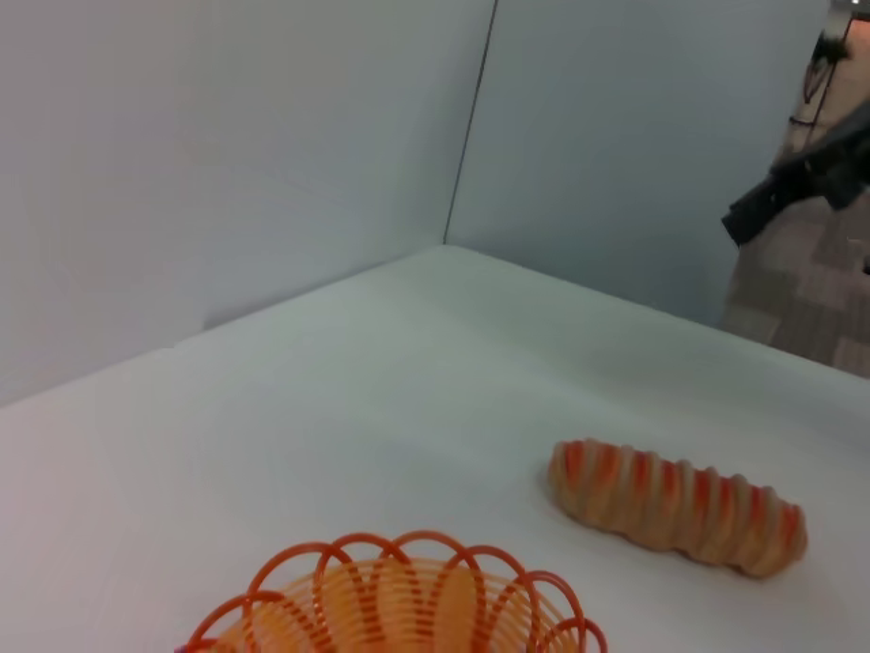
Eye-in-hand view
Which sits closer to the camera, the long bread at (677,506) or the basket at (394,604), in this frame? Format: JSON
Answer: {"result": "basket"}
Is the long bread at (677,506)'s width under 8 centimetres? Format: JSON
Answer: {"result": true}
